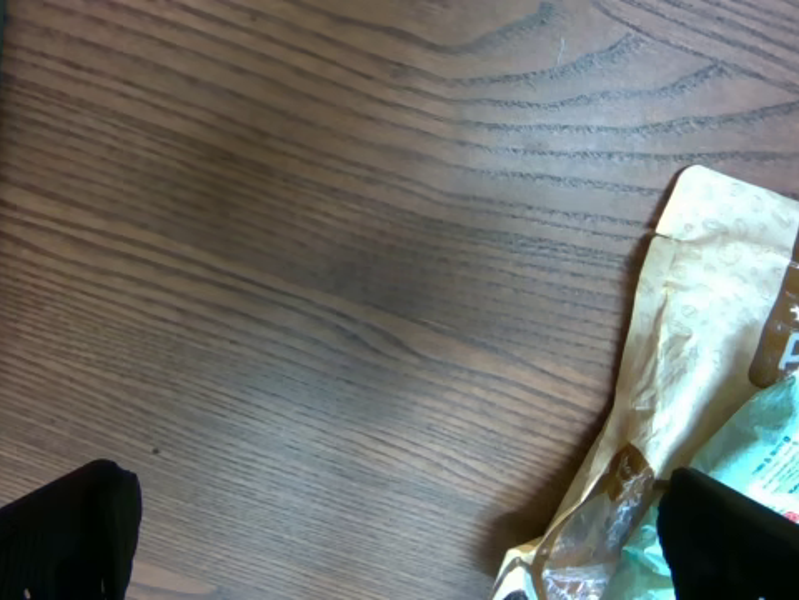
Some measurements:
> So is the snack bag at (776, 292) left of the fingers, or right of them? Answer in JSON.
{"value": "right"}
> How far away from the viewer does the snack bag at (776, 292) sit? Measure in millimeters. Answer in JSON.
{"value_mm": 188}
